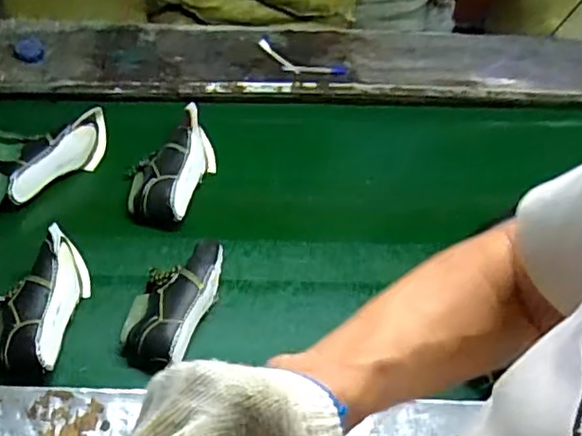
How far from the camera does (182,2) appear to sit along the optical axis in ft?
6.987

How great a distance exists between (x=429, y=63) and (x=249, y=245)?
0.672 metres

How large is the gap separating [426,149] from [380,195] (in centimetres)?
28.0

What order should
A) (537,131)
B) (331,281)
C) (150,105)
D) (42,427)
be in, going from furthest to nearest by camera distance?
(537,131) > (150,105) > (331,281) > (42,427)

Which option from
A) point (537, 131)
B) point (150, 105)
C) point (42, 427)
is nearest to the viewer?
point (42, 427)

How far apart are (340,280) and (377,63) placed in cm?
60.1

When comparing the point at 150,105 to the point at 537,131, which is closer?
the point at 150,105

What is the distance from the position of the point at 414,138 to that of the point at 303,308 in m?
0.601

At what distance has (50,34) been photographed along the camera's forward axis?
1.435 metres

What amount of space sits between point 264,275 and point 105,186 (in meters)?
0.381

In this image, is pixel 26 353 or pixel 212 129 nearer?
pixel 26 353

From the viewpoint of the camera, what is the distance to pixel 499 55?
5.211 ft

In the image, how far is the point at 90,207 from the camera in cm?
118.4

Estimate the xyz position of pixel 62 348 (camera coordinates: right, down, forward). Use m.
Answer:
(-0.378, 0.212, 0.933)

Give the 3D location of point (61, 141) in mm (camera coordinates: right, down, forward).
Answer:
(-454, -155, 1167)

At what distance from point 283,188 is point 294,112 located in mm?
213

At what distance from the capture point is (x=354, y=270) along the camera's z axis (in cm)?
116.9

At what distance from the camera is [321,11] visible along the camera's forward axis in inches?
85.49

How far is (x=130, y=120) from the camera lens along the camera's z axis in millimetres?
1342

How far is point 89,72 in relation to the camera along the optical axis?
138.5 cm

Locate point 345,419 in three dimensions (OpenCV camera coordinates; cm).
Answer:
(2.9, 10.8, 32.6)

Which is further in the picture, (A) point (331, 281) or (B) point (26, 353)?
(A) point (331, 281)

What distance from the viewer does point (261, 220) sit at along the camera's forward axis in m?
1.283
